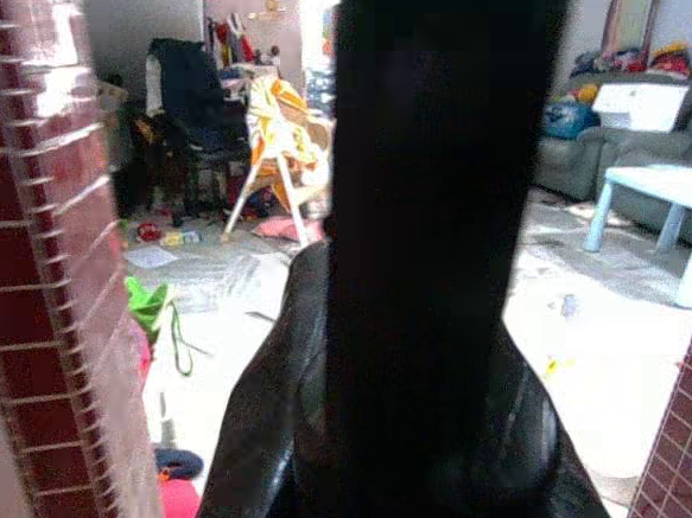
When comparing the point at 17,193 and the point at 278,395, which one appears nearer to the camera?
the point at 278,395

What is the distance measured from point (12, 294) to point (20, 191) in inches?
3.27

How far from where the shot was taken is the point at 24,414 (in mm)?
408

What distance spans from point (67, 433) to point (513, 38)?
48.9 cm

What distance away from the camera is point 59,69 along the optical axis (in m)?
0.387

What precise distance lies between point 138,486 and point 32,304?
29.4cm

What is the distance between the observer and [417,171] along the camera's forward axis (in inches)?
2.10

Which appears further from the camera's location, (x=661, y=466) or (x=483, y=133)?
(x=661, y=466)

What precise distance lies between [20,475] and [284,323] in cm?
48.9

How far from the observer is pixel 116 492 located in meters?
0.471

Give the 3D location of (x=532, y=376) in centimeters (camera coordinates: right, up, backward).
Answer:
(2.6, -1.6, -6.8)

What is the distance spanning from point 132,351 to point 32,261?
0.238m

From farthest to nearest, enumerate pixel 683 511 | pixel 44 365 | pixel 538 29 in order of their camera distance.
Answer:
pixel 683 511
pixel 44 365
pixel 538 29

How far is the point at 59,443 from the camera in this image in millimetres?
425

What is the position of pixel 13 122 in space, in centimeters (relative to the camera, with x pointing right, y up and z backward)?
(-22.6, 9.3, -32.4)

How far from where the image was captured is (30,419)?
0.411 m

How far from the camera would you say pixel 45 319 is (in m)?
0.378

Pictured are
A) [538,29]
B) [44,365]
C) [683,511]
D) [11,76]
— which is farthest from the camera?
[683,511]

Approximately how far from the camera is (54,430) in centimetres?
41.9

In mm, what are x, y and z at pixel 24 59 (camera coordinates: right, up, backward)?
(-218, 135, -323)

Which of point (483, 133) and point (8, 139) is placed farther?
point (8, 139)

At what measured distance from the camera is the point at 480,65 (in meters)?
0.049

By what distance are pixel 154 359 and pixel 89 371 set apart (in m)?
0.539
